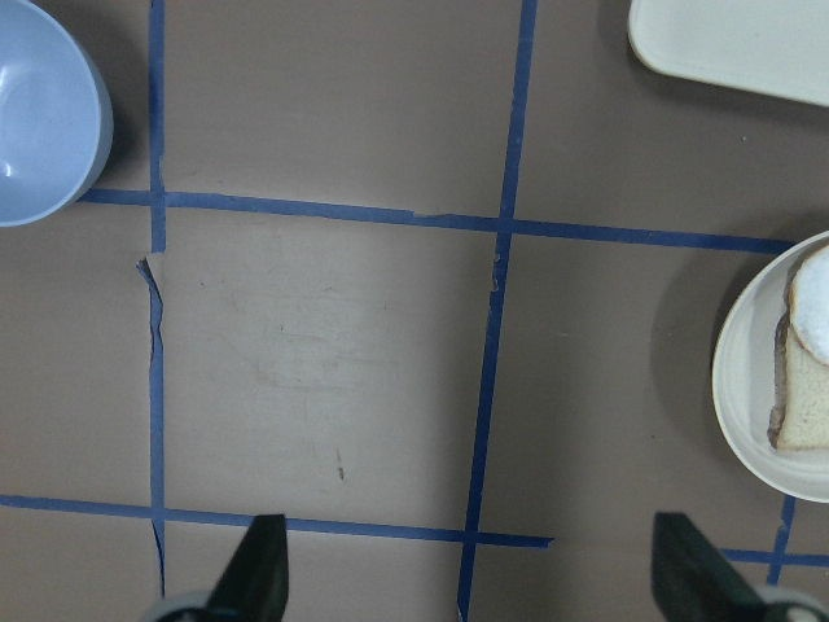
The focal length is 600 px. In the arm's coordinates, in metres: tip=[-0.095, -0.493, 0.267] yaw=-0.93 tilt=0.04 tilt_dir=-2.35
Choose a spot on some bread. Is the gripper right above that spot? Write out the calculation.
Bread: pixel (798, 426)
Spot straight below the gripper: (435, 336)
Error right in the picture ≈ 0.257 m
Error up in the picture ≈ -0.068 m
Picture right, in the arm's axes = (cos(yaw), sin(yaw)) = (cos(-0.93), sin(-0.93)) = (0.598, -0.802)
Picture up, in the arm's axes = (-sin(yaw), cos(yaw)) = (0.802, 0.598)
Move = error right * picture right + error up * picture up = 0.257 * (0.598, -0.802) + (-0.068) * (0.802, 0.598) = (0.099, -0.247) m
Target = tip + move = (-0.095, -0.493) + (0.099, -0.247) = (0.004, -0.740) m
Length of the move = sqrt(0.099^2 + (-0.247)^2) = 0.266 m
Lined up (within 0.02 m)? 0.266 >= 0.02, so no
